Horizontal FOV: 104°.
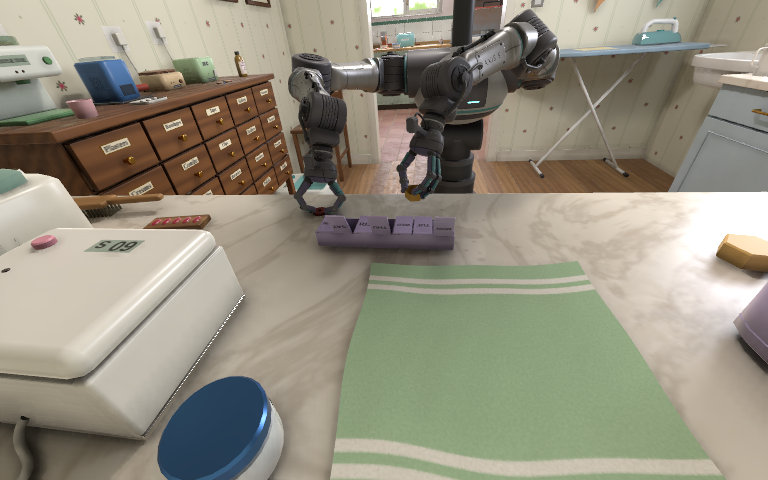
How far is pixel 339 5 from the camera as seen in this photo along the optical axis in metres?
2.327

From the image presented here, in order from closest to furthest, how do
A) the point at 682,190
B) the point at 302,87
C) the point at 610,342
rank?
the point at 610,342 → the point at 302,87 → the point at 682,190

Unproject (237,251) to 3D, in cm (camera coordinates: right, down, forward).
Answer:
(-22.2, 1.7, 45.5)

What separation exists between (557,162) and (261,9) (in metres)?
2.671

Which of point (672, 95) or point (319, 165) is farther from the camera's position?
point (672, 95)

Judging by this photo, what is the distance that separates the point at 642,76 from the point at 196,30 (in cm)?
308.3

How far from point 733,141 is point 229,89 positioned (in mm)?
2217

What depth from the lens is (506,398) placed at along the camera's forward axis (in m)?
0.244

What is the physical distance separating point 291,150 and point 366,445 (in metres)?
2.682

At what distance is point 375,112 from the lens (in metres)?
2.732

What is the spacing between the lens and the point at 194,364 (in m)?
0.289

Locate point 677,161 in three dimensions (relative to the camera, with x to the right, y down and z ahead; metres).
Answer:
(2.240, -0.599, 2.292)

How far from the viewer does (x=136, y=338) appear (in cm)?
23.0

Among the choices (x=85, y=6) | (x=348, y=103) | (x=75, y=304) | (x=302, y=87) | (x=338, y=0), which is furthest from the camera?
(x=348, y=103)

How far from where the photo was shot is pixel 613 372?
255 mm

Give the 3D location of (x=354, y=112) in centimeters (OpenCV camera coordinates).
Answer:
(-27.1, -117.3, 276.2)

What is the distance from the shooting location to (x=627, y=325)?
29.9 centimetres

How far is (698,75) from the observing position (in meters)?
1.704

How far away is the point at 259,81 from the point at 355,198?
4.096ft

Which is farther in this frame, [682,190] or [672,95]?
[672,95]

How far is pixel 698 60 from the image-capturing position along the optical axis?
167.9 centimetres

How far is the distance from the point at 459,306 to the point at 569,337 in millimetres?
105

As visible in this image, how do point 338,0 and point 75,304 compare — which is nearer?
point 75,304
